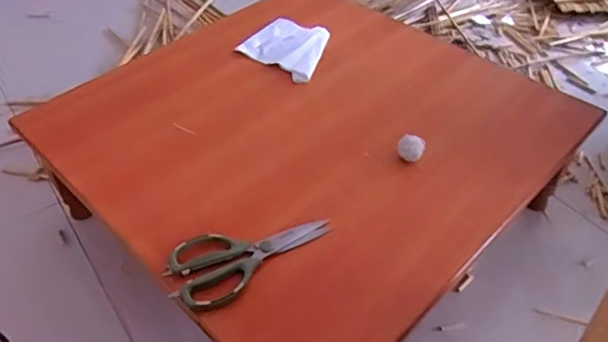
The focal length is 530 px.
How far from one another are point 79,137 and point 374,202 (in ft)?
1.527

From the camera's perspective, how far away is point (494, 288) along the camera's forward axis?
919 millimetres

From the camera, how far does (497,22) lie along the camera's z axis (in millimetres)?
1467

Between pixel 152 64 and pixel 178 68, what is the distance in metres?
0.052

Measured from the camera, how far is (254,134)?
2.686 feet

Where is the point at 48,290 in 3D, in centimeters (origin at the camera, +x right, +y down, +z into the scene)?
(-45.7, 21.3, 94.4)

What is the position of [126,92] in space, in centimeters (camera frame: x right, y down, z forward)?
(-30.2, -13.4, 89.7)

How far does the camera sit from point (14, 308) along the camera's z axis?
37.22 inches

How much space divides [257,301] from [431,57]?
564 mm

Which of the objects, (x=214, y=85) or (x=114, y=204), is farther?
(x=214, y=85)

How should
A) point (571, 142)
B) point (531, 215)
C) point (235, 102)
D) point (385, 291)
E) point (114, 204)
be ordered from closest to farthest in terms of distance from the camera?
point (385, 291)
point (114, 204)
point (571, 142)
point (235, 102)
point (531, 215)

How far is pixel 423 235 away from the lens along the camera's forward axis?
0.672m

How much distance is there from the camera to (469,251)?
25.71 inches

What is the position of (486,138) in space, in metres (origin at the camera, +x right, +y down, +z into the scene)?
(0.275, -0.049, 0.795)

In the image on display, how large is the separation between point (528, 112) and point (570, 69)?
59.3 centimetres

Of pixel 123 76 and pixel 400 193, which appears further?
pixel 123 76

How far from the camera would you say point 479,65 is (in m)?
0.935

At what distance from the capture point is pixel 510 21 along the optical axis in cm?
145.6

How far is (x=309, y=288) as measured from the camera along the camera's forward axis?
62.1 centimetres

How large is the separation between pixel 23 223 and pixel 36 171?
0.110 metres

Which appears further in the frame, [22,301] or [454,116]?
[22,301]

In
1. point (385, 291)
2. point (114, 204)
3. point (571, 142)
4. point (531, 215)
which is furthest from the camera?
point (531, 215)

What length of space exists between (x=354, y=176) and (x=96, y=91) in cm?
48.2
